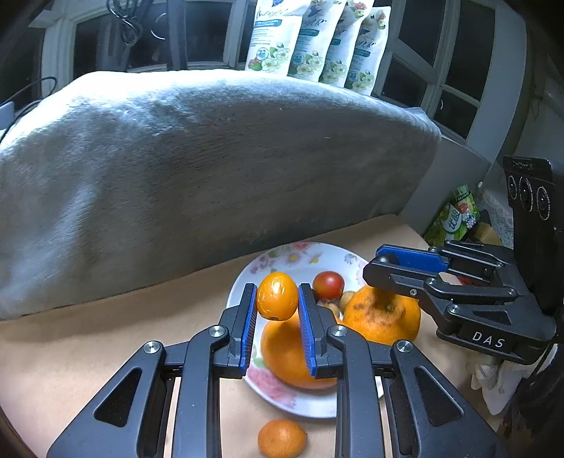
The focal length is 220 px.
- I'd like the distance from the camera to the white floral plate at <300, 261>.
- About 23.1 cm
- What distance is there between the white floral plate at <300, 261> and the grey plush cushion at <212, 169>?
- About 13.6 cm
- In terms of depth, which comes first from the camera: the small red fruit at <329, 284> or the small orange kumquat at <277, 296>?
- The small orange kumquat
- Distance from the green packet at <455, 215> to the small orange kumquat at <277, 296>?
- About 70.1 cm
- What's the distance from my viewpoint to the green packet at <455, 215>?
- About 51.7 cm
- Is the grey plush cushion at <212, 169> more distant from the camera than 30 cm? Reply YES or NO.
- NO
